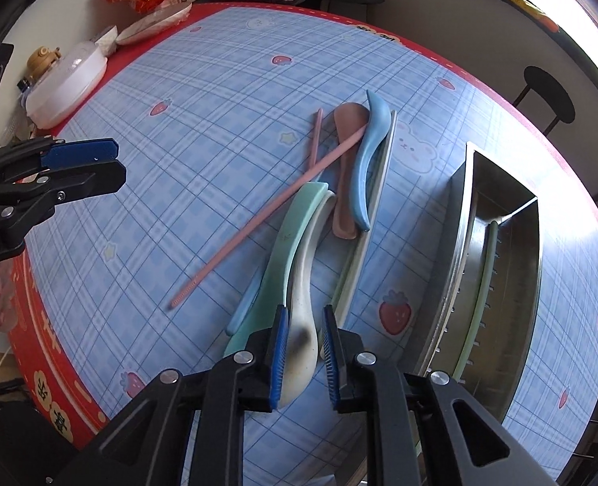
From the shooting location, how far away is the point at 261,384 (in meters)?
0.070

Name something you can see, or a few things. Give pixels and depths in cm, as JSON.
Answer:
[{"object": "blue spoon", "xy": [360, 174], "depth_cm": 16.8}, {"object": "smooth white spoon", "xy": [305, 322], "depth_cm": 13.7}, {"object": "boxy brushed-steel holder", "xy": [504, 263], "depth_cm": 16.2}, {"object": "matte mint spoon", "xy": [293, 239], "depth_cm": 14.5}]

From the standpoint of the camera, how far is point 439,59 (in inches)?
10.45

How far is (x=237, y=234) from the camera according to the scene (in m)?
0.176

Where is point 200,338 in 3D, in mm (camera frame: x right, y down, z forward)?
(-69, 66, 152)

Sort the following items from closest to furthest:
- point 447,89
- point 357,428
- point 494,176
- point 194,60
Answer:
point 357,428 < point 494,176 < point 447,89 < point 194,60

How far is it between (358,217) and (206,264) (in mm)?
111

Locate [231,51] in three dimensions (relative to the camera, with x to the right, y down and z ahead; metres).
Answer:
(-0.098, -0.275, 0.262)

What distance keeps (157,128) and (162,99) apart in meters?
0.058

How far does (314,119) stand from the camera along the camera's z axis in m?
0.210

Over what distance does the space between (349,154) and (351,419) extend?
0.197 meters

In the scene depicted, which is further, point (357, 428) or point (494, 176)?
point (494, 176)

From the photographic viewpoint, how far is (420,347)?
0.121m

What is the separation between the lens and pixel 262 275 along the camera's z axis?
0.149 m

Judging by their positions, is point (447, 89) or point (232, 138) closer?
point (232, 138)

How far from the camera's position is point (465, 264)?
6.44 inches

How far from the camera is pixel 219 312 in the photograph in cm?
15.8

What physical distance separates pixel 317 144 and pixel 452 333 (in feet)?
0.610
